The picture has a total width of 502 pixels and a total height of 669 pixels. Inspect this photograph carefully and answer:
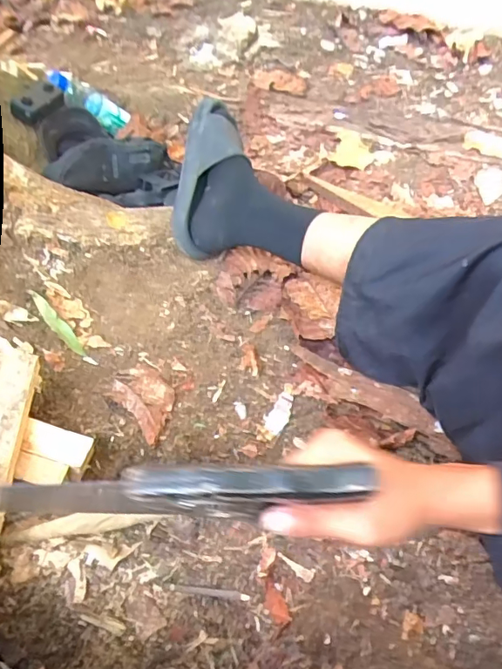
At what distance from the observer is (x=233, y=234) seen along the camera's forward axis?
2.516 ft

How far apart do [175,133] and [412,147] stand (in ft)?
1.84

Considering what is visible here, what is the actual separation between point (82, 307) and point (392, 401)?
42.1 cm

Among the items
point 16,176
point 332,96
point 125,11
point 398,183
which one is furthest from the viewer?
point 125,11

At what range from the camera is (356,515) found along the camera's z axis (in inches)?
13.88

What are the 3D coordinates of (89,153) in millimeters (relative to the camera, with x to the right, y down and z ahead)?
(-283, -316, 889)

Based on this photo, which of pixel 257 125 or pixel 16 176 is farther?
pixel 257 125

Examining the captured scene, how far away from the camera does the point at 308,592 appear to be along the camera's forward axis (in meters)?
0.49

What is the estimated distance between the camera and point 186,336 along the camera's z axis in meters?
0.69

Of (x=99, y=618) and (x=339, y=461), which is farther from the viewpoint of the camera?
(x=99, y=618)

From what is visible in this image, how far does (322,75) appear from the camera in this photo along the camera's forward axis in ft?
4.77

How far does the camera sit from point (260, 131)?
1.22 metres

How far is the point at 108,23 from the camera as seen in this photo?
175.6cm

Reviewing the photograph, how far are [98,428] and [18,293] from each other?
0.746ft

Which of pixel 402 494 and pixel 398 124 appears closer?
pixel 402 494

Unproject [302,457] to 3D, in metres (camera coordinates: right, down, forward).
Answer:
(0.038, 0.091, 0.375)

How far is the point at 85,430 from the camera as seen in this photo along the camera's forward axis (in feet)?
1.84

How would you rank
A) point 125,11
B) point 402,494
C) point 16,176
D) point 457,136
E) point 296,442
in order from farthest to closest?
point 125,11 → point 457,136 → point 16,176 → point 296,442 → point 402,494

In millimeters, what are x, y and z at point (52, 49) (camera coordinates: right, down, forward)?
(-603, -867, 1545)

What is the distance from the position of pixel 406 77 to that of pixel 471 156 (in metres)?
0.41

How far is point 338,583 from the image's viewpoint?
0.50 m

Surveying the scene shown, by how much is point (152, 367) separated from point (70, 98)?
0.69 m

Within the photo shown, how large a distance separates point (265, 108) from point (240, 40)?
38.5 centimetres
